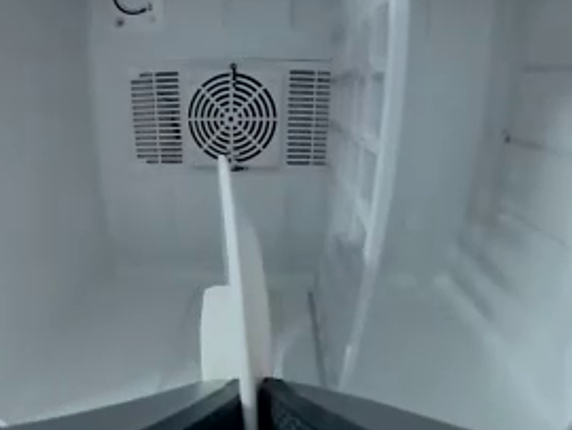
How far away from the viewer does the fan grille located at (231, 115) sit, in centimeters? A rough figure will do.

28cm

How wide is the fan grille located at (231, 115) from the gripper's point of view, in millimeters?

83mm

